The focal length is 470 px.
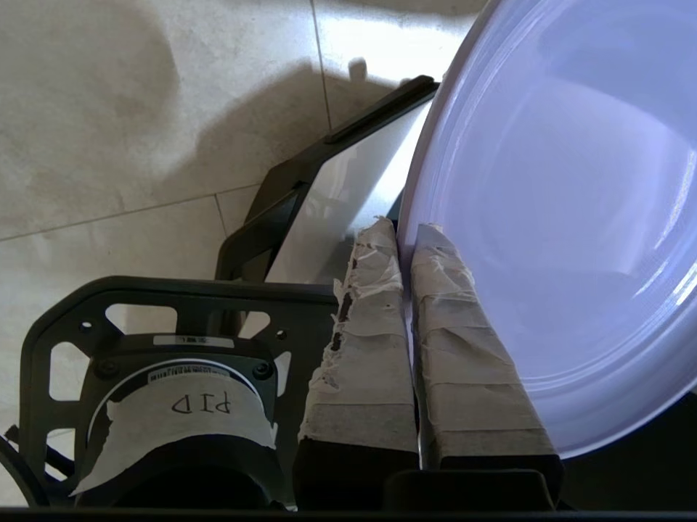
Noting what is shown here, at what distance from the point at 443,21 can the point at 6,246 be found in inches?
26.57

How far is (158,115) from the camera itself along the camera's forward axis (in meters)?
0.619

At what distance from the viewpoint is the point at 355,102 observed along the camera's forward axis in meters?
0.688

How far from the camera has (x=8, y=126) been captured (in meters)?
0.577

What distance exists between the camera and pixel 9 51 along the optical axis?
1.797ft

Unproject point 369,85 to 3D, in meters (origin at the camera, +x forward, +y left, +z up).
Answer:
(0.682, -0.031, 0.254)

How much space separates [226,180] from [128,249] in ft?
0.556

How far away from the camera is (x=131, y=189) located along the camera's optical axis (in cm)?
64.4

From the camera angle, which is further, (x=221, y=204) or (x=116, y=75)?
(x=221, y=204)

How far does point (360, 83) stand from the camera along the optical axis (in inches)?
26.69

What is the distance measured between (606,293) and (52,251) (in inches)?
26.81

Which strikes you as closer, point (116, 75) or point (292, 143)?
point (116, 75)

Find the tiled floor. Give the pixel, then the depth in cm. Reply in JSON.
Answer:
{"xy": [79, 145], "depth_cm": 60.7}

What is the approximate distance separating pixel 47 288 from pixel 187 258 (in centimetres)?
19.0

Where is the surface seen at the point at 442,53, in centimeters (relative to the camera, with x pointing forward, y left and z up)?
(69.9, -14.1, 31.1)

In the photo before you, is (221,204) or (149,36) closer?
(149,36)

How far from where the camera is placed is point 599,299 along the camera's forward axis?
199mm

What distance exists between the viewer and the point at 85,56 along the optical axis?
56.9 centimetres
